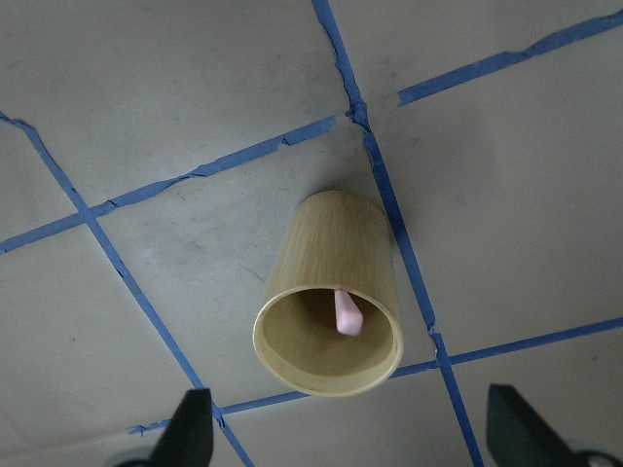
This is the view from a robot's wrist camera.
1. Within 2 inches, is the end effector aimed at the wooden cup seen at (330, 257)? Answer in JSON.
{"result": true}
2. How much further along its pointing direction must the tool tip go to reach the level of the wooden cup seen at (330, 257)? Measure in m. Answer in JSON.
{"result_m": 0.099}
